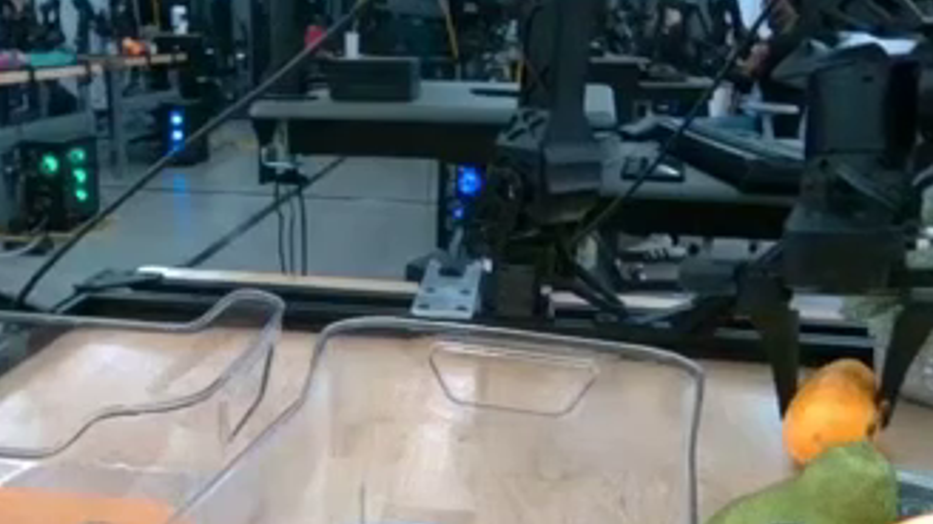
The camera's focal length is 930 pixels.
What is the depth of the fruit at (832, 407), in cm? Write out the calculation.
True size ≈ 5.6 cm
Edges: (782, 429), (876, 389)
Size in pixels = sqrt((876 - 782)^2 + (429 - 389)^2) = 102 px
Distance from the camera = focal length * true size / size in pixels = 930 * 5.6 / 102 = 51.1 cm
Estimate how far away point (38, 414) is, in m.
0.603
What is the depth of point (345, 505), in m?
0.481
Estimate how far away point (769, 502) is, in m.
0.362
